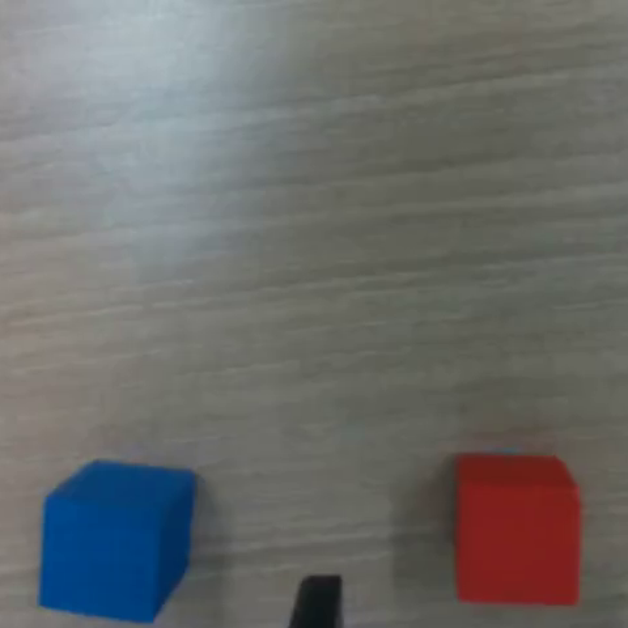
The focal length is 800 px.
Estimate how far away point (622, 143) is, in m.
0.19
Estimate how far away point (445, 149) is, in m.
0.19
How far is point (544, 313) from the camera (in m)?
0.19
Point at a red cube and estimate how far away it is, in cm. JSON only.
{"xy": [518, 503], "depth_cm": 16.9}
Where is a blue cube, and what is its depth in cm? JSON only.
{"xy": [117, 522], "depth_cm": 17.1}
